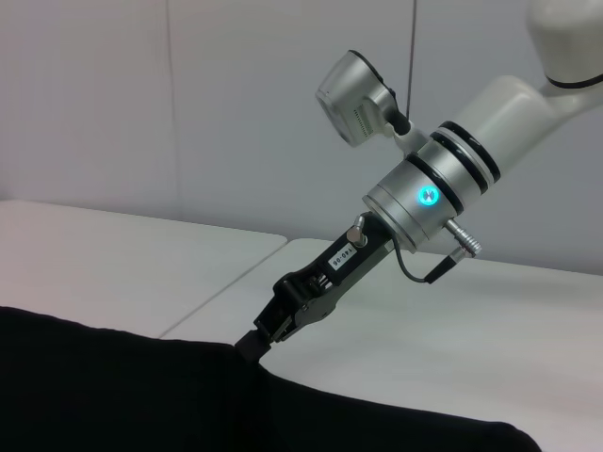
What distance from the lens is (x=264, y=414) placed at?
437 mm

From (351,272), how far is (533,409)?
0.182 metres

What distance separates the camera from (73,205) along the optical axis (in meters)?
1.030

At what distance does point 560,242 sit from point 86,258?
638 millimetres

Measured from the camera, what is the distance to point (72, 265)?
29.69 inches

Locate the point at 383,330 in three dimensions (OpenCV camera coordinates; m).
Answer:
(0.092, 0.105, 0.596)

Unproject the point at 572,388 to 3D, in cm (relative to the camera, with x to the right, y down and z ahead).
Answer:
(23.7, 13.6, 49.5)

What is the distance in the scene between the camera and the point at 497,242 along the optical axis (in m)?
0.809

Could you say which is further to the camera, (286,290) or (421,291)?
(421,291)

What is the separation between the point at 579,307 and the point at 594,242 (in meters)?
0.150

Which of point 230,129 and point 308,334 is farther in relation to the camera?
point 230,129

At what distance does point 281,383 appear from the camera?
0.473 m

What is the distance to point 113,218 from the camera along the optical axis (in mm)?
956

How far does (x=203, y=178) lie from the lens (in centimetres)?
93.1

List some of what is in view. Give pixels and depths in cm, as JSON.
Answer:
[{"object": "shirt", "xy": [113, 396], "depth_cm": 46.5}]

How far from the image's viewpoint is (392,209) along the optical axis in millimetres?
445

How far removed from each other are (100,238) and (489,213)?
0.564 metres

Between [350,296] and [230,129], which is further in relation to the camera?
[230,129]
